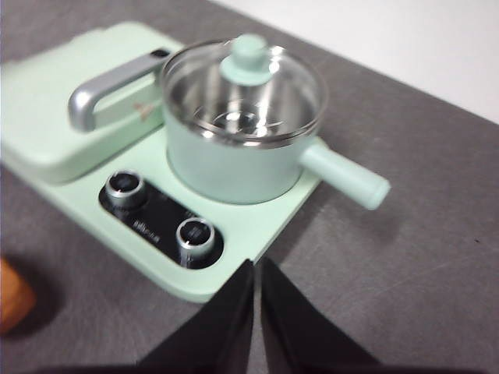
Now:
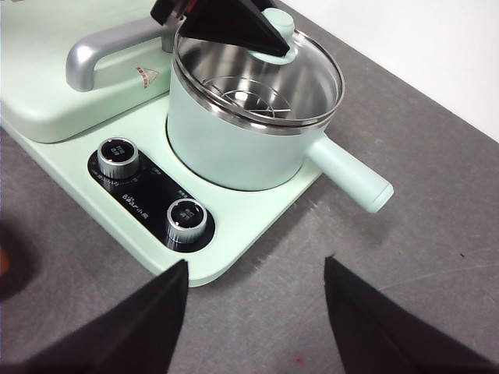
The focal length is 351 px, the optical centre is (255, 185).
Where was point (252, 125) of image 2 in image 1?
[244, 144]
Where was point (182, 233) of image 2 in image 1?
[192, 251]
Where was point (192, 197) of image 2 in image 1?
[198, 216]
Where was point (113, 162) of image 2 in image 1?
[121, 193]
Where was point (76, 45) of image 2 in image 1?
[74, 93]
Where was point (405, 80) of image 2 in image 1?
[396, 78]
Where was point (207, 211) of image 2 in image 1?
[214, 227]
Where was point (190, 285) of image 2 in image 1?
[205, 300]
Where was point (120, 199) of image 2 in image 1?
[132, 227]
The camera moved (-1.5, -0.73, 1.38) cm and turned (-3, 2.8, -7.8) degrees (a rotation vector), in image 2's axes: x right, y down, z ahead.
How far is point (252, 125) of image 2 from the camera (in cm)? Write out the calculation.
Match in image 1: (244, 144)
Lens distortion: small
Without the rotation = (244, 144) rotated by (3, -2.8, 7.8) degrees = (234, 123)
Shift in x = 234 - 252 = -18 px
Pixels from centre = 234 - 255 = -21 px
Depth = (focal length · move right - pixels from centre · move ahead) / shift = (351 · (-1.5) - (-21) · 1.38) / (-18) = (-526.5 - (-28.98)) / (-18) = -497.52 / (-18) = 27.6 cm
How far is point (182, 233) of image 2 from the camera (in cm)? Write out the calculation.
Match in image 1: (192, 251)
Lens distortion: small
Without the rotation = (192, 251) rotated by (3, -2.8, 7.8) degrees = (168, 222)
Shift in x = 168 - 182 = -14 px
Pixels from centre = 168 - 255 = -87 px
Depth = (focal length · move right - pixels from centre · move ahead) / shift = (351 · (-1.5) - (-87) · 1.38) / (-14) = (-526.5 - (-120.06)) / (-14) = -406.44 / (-14) = 29.0 cm
